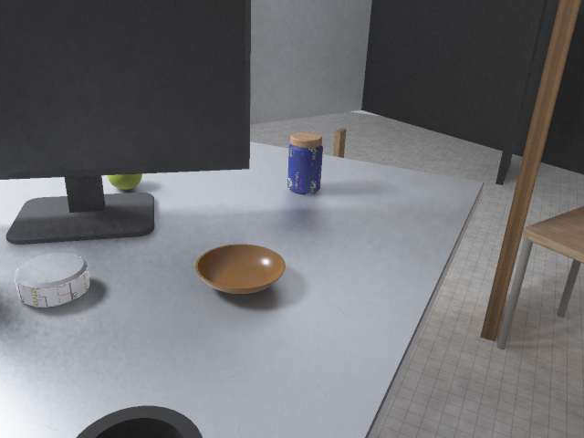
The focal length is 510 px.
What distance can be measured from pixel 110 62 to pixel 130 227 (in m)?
0.251

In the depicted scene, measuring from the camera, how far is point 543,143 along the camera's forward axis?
5.172 feet

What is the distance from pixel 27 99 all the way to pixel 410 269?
612mm

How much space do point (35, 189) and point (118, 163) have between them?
0.250 meters

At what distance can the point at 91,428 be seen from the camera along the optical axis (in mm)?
388

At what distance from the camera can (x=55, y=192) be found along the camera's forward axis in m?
0.941

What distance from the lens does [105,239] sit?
30.67 inches

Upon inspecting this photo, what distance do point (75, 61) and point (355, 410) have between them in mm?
614

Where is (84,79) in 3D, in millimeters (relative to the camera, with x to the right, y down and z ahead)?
(-310, -208, 754)

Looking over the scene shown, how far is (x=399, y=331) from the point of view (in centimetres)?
60.1

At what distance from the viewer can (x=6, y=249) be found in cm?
73.6

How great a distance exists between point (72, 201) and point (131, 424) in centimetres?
52.9

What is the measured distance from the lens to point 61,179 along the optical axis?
100.8cm

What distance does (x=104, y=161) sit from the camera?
0.810 meters

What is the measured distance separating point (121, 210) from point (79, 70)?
0.234 metres

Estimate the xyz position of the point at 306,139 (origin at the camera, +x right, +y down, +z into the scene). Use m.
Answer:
(0.025, -0.147, 0.946)

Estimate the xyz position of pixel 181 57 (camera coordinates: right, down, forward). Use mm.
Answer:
(-169, -245, 775)

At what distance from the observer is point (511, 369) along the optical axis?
174.6 cm
